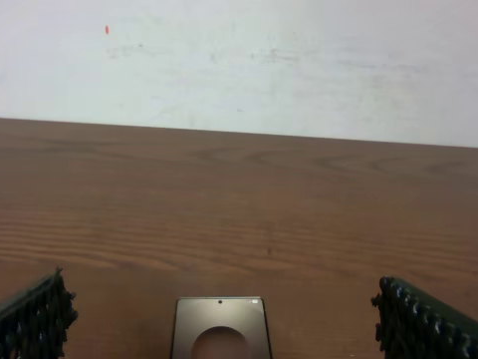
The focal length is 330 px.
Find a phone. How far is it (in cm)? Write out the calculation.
Pixel: (221, 332)
Endpoints: (173, 327), (267, 327)
Apparent size = 267 − 173 = 94 px
Real size ≈ 7.8 cm
Distance = focal length × real size / apparent size = 330 × 7.8 / 94 = 27.4 cm
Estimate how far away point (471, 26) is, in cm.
53.1
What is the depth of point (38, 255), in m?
0.321
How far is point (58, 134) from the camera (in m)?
0.559
